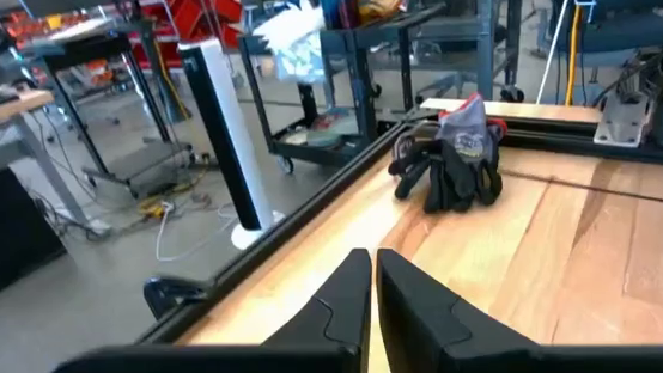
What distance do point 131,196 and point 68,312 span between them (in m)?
1.057

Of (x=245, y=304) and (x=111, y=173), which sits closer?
(x=245, y=304)

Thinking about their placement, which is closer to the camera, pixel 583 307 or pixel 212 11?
pixel 583 307

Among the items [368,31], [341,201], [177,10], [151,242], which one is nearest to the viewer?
[341,201]

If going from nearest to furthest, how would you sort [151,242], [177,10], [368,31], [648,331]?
[648,331], [368,31], [151,242], [177,10]

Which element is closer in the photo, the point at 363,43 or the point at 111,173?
the point at 363,43

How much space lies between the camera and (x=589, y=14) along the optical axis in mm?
839

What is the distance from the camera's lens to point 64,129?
3.629 metres

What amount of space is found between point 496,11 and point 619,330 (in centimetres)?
223.5

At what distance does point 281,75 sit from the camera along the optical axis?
6.709 feet

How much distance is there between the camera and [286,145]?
2329 millimetres

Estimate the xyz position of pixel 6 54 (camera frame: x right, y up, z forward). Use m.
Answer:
(-1.998, 0.813, 2.419)

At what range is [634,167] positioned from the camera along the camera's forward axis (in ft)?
1.653

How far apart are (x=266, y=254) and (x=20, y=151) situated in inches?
97.08

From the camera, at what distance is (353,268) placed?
8.9 cm

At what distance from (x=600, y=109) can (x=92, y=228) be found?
2.573 metres

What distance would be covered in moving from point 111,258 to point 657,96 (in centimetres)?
230.9

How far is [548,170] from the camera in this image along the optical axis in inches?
21.06

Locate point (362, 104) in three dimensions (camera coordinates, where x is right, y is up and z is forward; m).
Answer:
(0.146, 0.389, 1.853)

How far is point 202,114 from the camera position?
155.8 cm

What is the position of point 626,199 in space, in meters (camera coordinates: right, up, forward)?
(0.354, -0.015, 0.454)

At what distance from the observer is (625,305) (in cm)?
33.3

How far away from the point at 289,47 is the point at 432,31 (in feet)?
2.765
